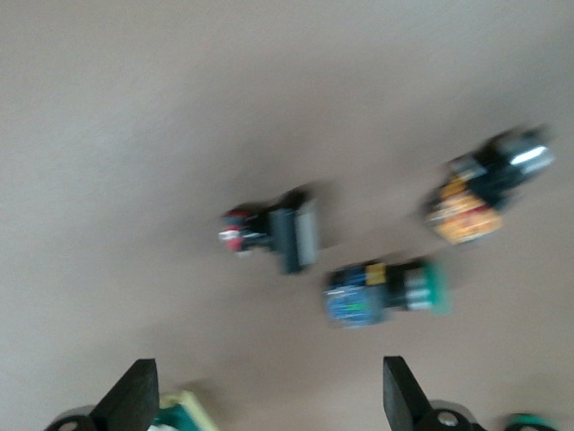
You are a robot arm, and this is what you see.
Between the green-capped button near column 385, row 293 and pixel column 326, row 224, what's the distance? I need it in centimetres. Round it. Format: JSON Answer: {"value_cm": 6}
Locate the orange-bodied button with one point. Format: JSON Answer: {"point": [485, 188]}
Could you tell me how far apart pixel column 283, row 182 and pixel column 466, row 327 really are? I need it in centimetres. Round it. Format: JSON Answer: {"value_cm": 18}
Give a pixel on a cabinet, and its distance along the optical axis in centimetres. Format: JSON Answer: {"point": null, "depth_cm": null}
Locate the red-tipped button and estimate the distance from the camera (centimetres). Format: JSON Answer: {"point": [272, 233], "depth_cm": 26}
